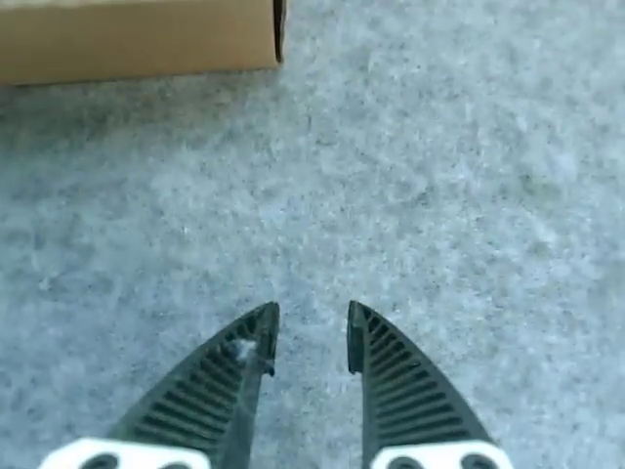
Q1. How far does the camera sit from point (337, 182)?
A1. approx. 155 millimetres

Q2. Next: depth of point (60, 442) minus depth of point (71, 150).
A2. approx. -24 millimetres

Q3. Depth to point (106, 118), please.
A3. approx. 158 millimetres

